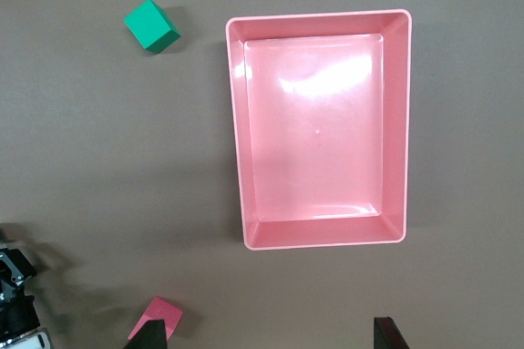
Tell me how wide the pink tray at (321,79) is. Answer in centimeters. Around 24.3 cm
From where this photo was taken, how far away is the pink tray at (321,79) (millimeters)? Around 560 mm
